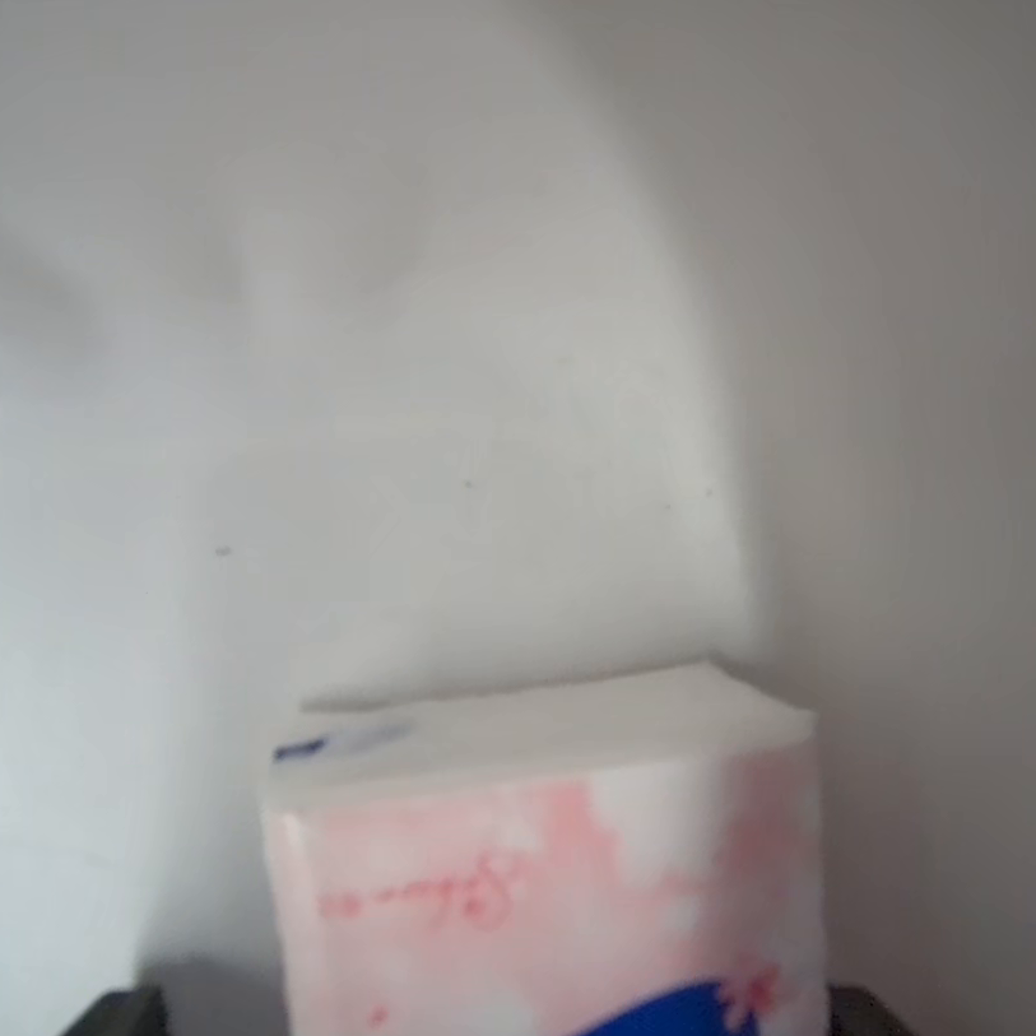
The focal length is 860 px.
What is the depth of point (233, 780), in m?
0.099
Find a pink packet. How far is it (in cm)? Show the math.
Position in the image: (542, 860)
Edges: (291, 1013), (824, 986)
Size in pixels = √((824 − 291)² + (1013 − 986)²) = 534 px
Real size ≈ 4.8 cm
Depth = focal length × real size / size in pixels = 860 × 4.8 / 534 = 7.7 cm
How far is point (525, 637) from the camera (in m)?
0.104
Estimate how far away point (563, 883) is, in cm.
7.5
